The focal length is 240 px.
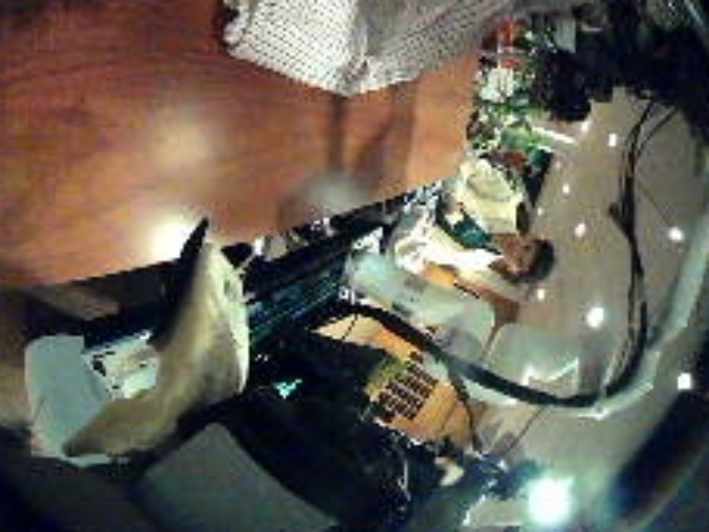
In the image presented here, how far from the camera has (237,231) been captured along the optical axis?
181 mm

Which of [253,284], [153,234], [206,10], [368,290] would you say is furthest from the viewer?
[368,290]

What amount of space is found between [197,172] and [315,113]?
117 millimetres

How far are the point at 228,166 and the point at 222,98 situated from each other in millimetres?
49

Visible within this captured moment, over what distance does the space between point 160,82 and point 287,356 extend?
0.469 meters

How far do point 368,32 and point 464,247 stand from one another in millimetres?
1246

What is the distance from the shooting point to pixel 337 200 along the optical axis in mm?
277

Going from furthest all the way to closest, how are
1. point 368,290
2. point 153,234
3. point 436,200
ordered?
point 436,200, point 368,290, point 153,234

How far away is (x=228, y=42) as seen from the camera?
80 millimetres

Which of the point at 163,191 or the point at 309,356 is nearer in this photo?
the point at 163,191

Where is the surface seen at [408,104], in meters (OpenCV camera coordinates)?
(0.097, -0.241, 0.309)

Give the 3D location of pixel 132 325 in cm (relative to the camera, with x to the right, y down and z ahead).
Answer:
(-24.0, 9.2, 20.2)

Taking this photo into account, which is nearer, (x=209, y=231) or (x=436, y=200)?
(x=209, y=231)

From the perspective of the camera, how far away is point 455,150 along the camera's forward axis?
702 millimetres

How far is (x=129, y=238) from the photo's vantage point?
4.27 inches

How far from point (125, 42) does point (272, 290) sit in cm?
35.1

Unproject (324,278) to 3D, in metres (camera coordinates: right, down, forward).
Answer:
(-0.057, 0.026, 0.477)

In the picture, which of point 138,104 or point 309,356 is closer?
point 138,104

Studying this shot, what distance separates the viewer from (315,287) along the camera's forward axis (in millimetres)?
466

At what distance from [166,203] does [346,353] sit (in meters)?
0.471

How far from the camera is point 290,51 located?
11.0cm

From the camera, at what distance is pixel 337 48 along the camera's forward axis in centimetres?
13.7

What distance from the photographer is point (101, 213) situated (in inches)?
3.37
